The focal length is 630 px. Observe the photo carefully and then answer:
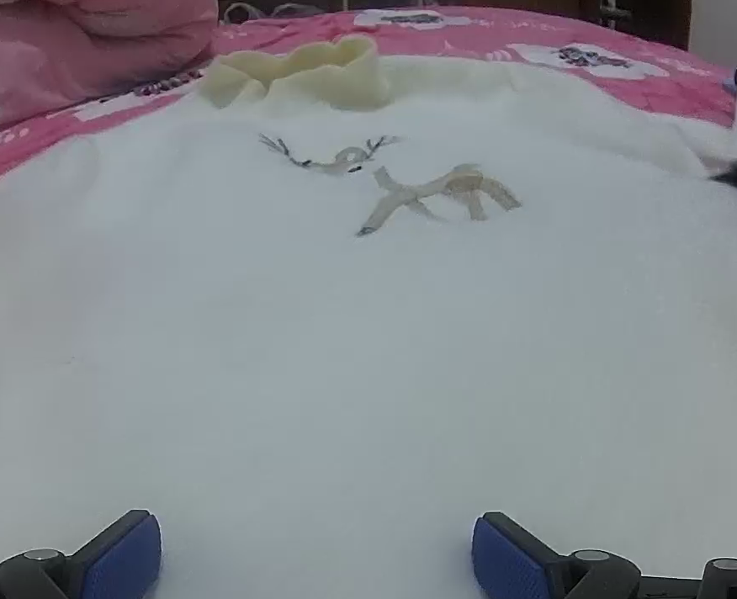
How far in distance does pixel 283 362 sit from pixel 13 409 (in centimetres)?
9.2

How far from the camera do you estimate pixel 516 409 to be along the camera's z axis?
0.188 meters

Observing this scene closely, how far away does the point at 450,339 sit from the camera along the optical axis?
221 millimetres

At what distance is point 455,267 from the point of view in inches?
10.55

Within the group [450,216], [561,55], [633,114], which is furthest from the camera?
[561,55]

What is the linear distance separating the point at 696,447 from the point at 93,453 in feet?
0.590

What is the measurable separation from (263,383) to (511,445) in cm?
8.0

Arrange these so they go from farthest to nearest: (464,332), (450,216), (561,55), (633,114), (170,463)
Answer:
(561,55)
(633,114)
(450,216)
(464,332)
(170,463)

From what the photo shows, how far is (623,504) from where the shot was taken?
0.154m

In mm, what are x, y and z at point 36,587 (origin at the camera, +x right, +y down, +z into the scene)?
(-49, 42, 76)

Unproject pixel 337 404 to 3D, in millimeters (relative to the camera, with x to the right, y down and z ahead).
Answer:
(-9, 32, 191)

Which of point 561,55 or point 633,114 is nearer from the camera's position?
point 633,114

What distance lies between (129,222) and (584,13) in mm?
2779

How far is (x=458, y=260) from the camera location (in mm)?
272

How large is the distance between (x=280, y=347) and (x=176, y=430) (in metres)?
0.052

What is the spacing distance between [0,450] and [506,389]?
0.159 metres

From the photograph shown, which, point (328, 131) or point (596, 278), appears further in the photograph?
point (328, 131)

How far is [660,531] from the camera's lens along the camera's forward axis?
0.145m

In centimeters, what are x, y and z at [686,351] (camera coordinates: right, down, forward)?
(11.5, 1.6, 20.7)

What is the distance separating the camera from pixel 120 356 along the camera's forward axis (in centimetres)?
21.0

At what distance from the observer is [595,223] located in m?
0.297

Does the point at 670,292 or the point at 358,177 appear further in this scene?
the point at 358,177

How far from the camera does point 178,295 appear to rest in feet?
0.806
